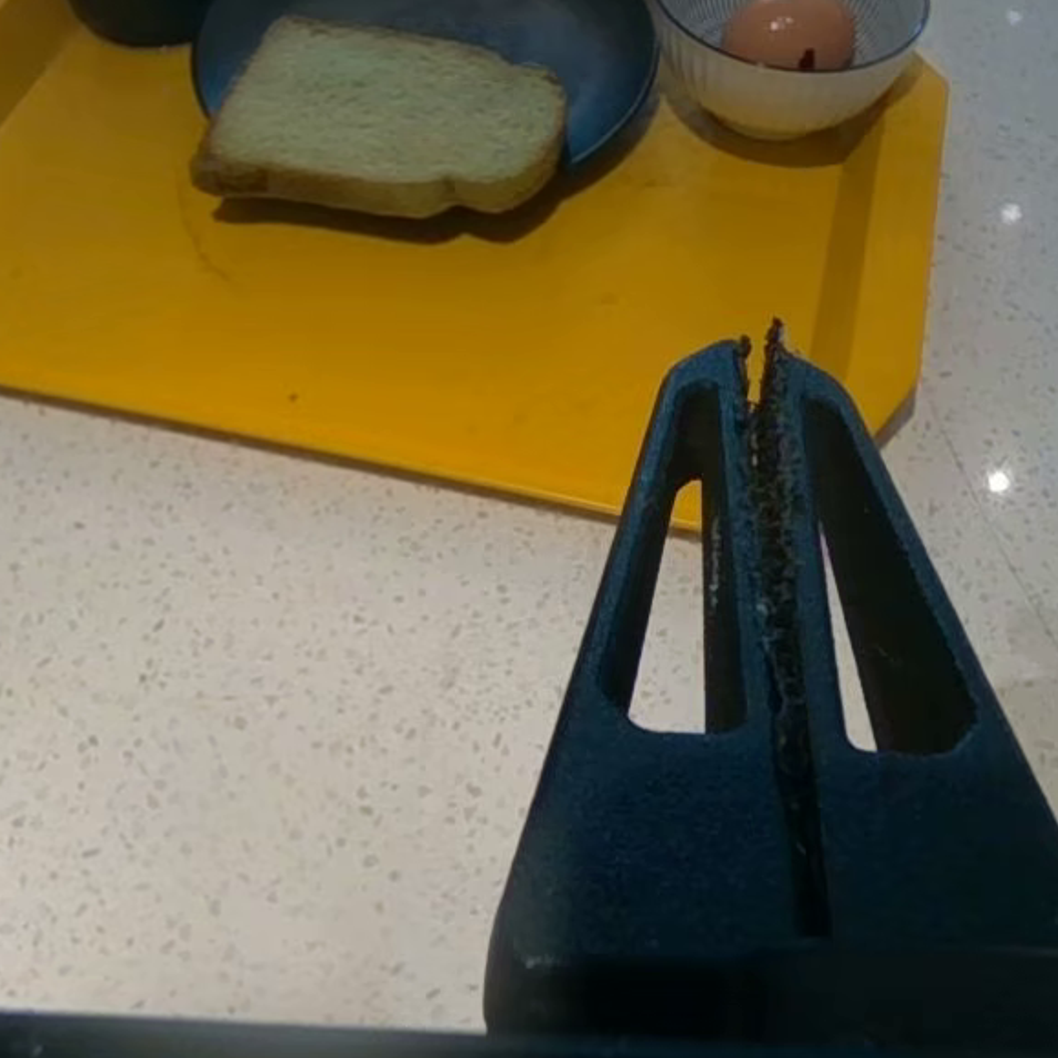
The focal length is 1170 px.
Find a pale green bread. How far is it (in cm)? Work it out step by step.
Pixel: (382, 119)
Edge pixels: (223, 102), (561, 142)
Size in pixels = sqrt((561 - 223)^2 + (142 - 102)^2) = 340 px
Actual size: about 13.6 cm
Distance from the camera = focal length * actual size / size in pixels = 1170 * 13.6 / 340 = 46.8 cm
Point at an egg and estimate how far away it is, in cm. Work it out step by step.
Pixel: (788, 28)
Edge pixels: (729, 21), (855, 32)
Size in pixels = sqrt((855 - 729)^2 + (32 - 21)^2) = 126 px
Actual size: about 5.3 cm
Distance from the camera = focal length * actual size / size in pixels = 1170 * 5.3 / 126 = 49.2 cm
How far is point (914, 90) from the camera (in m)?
0.485
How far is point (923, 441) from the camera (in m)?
0.425
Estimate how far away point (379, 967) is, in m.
0.320
